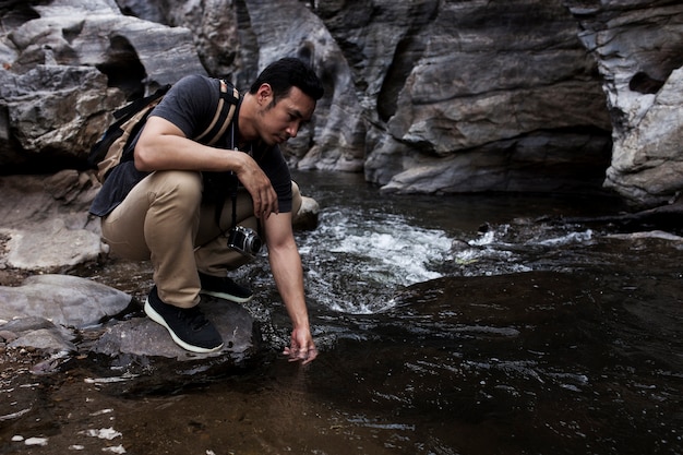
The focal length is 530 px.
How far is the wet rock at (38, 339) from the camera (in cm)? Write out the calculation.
Edges: (9, 343), (76, 347)
Real span ≈ 32.5 cm
Span in pixels = sqrt((76 - 9)^2 + (347 - 343)^2) = 67 px
Distance from the camera = focal length * real span / span in pixels = 530 * 32.5 / 67 = 257.1 cm
